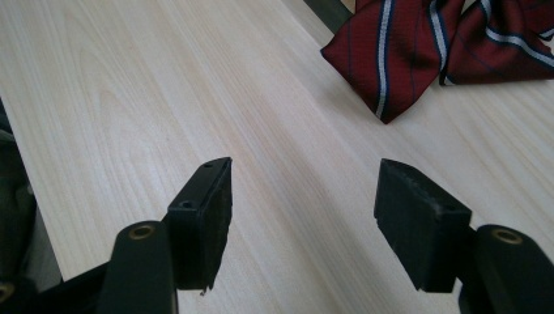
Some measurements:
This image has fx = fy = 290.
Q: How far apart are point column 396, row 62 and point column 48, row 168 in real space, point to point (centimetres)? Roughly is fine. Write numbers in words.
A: twenty-three centimetres
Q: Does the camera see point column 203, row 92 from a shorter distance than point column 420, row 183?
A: no
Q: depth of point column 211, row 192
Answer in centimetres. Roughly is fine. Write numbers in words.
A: eight centimetres
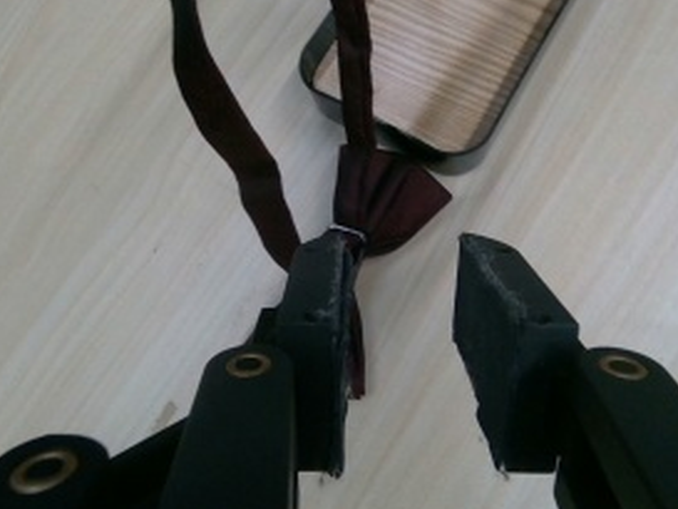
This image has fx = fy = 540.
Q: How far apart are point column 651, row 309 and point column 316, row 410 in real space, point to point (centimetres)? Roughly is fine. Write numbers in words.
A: twenty-one centimetres
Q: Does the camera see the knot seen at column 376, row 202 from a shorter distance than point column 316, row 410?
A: no
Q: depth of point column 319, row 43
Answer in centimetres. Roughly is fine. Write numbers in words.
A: twenty-six centimetres
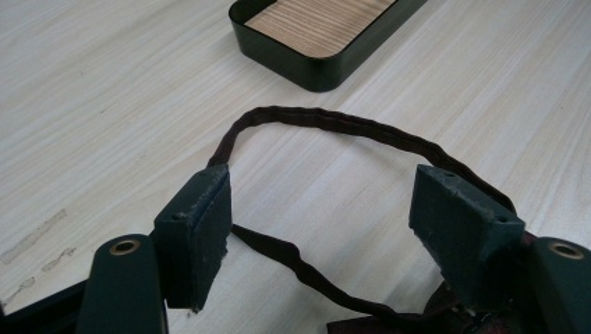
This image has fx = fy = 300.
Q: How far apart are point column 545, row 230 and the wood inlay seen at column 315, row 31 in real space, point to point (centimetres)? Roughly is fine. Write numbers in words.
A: twenty centimetres
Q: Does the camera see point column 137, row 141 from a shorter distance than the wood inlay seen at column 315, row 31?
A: yes
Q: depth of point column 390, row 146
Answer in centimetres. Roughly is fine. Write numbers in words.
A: nineteen centimetres
